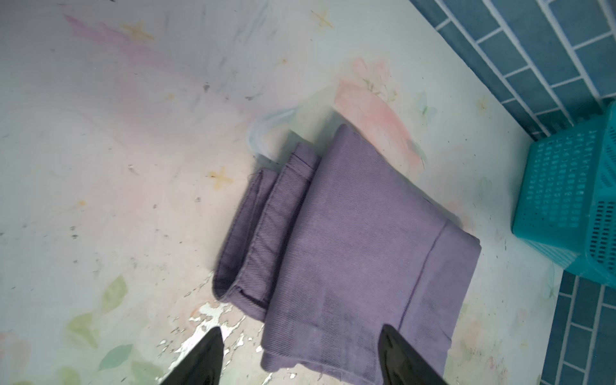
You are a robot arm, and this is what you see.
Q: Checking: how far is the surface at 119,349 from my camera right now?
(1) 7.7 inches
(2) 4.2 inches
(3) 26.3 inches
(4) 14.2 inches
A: 1
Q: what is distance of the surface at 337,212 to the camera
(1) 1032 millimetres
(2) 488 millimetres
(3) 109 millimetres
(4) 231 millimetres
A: 4
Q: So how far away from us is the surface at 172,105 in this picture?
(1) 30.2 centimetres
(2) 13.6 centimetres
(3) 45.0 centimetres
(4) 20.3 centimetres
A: 4
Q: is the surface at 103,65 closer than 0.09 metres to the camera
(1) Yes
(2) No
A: 2
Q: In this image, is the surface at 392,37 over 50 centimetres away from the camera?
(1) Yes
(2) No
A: 2
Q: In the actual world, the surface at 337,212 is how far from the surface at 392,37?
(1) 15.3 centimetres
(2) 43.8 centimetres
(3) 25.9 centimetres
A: 3
